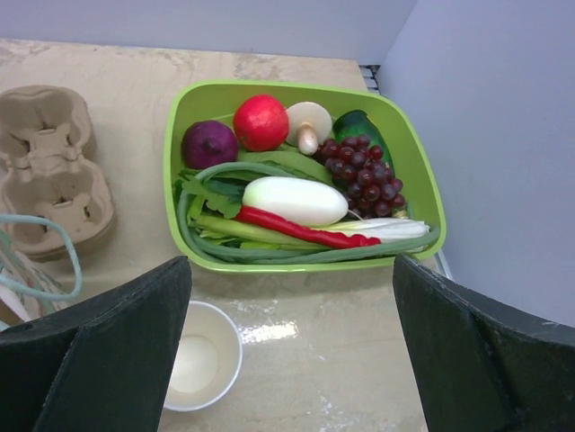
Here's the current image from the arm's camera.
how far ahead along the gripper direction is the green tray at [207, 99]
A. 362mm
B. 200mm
A. 362mm

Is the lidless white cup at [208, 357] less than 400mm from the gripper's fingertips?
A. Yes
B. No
A. Yes

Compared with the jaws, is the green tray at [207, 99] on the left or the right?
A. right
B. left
B. left

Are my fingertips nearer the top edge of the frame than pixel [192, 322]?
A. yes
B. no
A. yes

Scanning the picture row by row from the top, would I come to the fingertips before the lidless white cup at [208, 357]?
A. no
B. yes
B. yes

